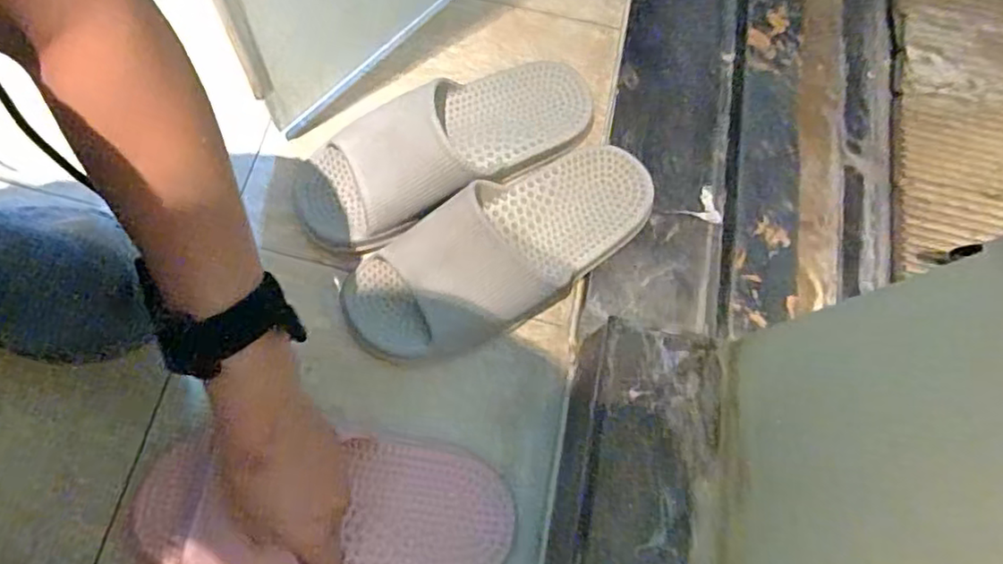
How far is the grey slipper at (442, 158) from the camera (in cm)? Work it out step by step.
Edge pixels: (299, 218), (578, 72)
True span across the line of sight ≈ 26.5 cm
Span in pixels = √((578 - 299)² + (218 - 72)²) = 315 px
Focal length ≈ 630 px
Depth = focal length · true span / span in pixels = 630 · 26.5 / 315 = 53.0 cm
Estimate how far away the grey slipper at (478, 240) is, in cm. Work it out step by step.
Edge pixels: (363, 346), (639, 160)
True span across the line of sight ≈ 25.9 cm
Span in pixels = √((639 - 363)² + (346 - 160)²) = 333 px
Depth = focal length · true span / span in pixels = 630 · 25.9 / 333 = 49.0 cm
